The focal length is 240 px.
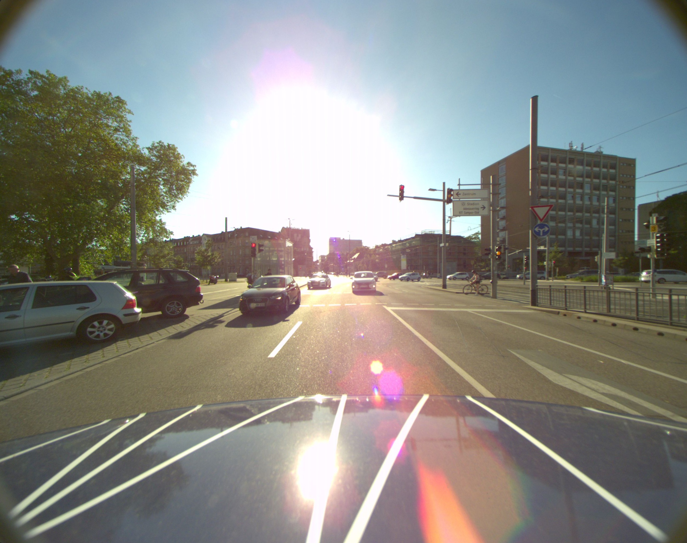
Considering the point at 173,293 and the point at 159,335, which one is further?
the point at 173,293

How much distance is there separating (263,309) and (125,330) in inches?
136

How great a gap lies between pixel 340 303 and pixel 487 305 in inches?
278

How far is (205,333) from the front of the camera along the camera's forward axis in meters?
6.76

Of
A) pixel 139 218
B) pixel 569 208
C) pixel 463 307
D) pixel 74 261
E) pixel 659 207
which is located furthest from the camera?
pixel 569 208

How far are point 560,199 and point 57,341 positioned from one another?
333 feet

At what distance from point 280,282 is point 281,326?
3.03 metres

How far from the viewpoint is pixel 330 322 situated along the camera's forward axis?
7.72 meters

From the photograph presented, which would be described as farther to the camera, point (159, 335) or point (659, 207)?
point (659, 207)

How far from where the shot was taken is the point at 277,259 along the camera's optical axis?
1980 cm

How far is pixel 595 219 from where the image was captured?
253ft

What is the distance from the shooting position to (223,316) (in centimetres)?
920

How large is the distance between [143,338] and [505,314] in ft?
38.7

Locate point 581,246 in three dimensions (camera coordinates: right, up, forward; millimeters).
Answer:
(73616, 8741, 75186)

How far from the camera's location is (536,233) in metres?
10.4

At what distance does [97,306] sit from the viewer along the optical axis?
17.9 feet

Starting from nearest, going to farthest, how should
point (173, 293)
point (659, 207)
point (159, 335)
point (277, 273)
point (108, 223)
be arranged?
point (159, 335), point (173, 293), point (277, 273), point (108, 223), point (659, 207)

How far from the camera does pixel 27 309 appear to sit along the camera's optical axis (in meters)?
4.79

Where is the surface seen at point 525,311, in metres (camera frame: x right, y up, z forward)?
(7.37, -1.52, 9.83)

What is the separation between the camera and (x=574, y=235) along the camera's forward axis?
74496 millimetres

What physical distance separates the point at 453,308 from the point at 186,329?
32.5 feet

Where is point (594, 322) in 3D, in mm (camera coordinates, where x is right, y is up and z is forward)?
(7623, -1477, 7371)
